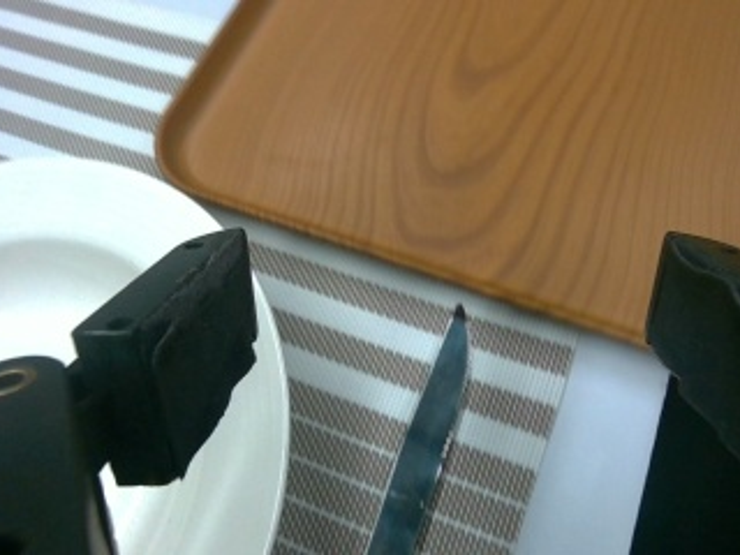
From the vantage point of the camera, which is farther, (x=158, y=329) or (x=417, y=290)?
(x=417, y=290)

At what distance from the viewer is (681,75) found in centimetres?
20.8

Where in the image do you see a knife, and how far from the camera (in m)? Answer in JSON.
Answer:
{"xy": [428, 447], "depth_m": 0.170}

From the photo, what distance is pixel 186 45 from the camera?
263 millimetres

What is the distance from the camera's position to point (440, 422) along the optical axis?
172 mm

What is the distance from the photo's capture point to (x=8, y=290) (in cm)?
21.0

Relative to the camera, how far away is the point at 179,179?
0.220m

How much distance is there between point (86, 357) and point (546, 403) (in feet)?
0.467

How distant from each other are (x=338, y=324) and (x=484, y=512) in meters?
0.083

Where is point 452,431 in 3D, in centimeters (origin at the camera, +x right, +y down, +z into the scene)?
(2.8, 5.3, 17.0)

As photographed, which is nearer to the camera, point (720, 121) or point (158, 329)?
point (158, 329)

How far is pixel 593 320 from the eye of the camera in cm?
17.0

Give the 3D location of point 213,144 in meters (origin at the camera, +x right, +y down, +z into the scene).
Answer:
(-0.069, -0.059, 0.231)

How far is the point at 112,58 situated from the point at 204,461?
8.41 inches

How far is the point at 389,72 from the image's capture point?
0.232 meters

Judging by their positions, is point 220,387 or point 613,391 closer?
point 220,387

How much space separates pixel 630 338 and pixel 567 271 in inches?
1.31

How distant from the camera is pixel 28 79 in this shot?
270 mm
